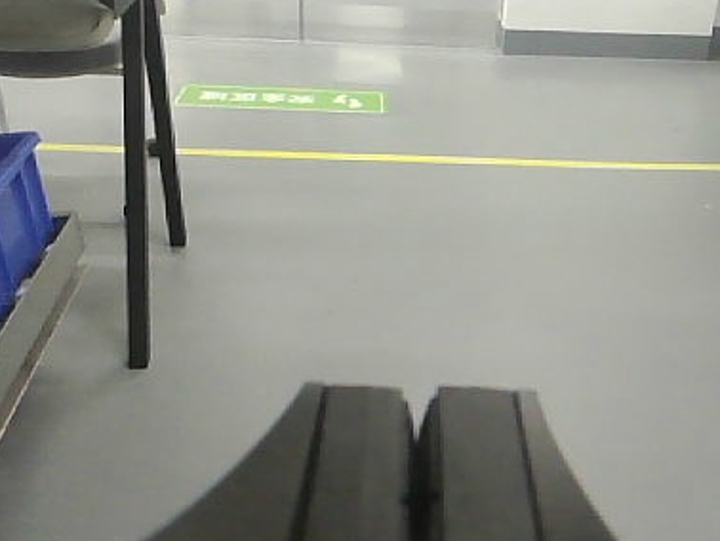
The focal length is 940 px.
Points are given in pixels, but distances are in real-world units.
The Euclidean distance from point x=227, y=280 to point x=381, y=174 measures 0.80 metres.
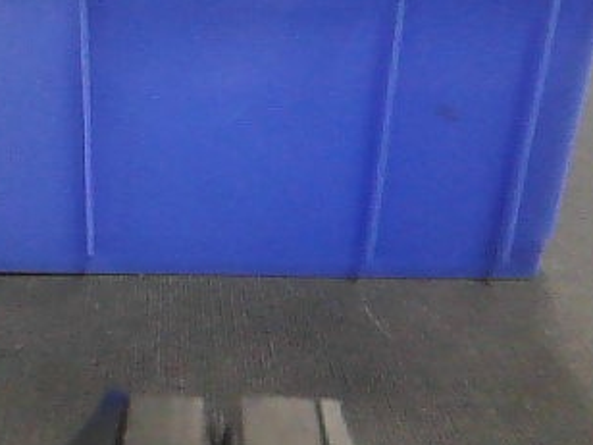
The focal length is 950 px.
The Euclidean distance from point x=251, y=365 to point x=563, y=58 measures 0.19 metres.
